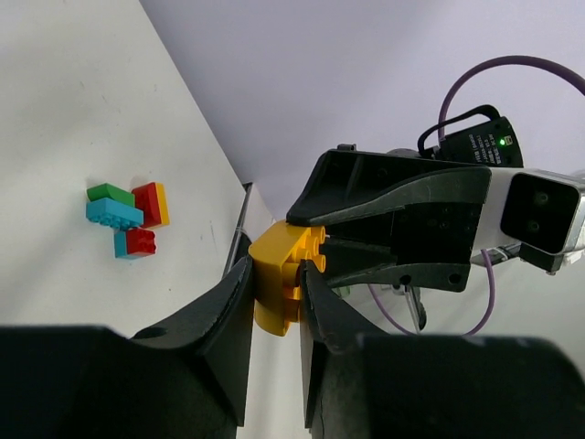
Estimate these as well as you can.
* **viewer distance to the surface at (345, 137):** 860 mm
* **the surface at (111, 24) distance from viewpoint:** 569 mm
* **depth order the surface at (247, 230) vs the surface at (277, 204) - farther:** the surface at (277, 204)
